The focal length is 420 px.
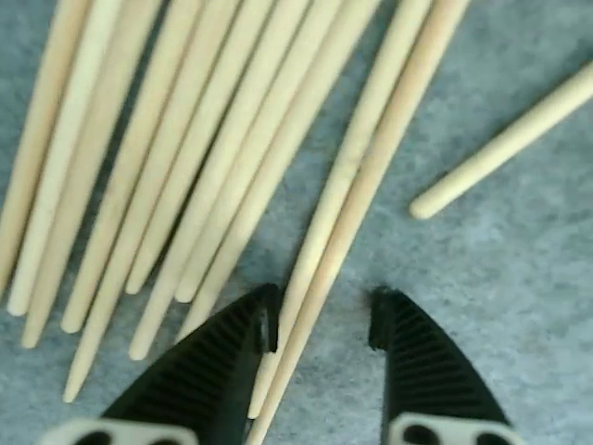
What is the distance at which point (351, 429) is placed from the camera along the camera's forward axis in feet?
0.533

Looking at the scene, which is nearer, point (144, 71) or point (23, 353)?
point (144, 71)

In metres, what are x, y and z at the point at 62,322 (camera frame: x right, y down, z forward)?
(-0.079, 0.032, 0.135)

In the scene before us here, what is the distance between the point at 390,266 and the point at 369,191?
0.086ft

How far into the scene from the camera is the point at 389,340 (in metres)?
0.103

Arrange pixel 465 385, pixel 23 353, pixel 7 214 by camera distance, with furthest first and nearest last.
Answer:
pixel 23 353 > pixel 7 214 > pixel 465 385

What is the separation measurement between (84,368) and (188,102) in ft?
0.348

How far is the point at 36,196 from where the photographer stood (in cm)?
11.0

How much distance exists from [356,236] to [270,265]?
2.7 centimetres

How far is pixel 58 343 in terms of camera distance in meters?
0.144

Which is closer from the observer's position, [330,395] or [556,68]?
[556,68]

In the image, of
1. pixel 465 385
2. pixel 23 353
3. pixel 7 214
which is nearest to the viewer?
pixel 465 385

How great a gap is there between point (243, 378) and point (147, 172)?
2.20 inches

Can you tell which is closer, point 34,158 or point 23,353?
point 34,158

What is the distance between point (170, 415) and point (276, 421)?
0.297 ft

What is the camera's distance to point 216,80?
0.308 ft

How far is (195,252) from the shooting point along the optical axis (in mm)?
118

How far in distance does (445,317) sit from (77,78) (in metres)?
0.118

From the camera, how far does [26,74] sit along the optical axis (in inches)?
3.81

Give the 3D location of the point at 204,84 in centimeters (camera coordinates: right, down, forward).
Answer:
(-2.3, -3.1, 9.5)

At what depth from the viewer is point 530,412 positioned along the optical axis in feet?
0.501

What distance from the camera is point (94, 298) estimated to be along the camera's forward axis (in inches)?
5.14

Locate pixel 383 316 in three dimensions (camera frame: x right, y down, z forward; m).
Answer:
(0.020, 0.025, 0.112)
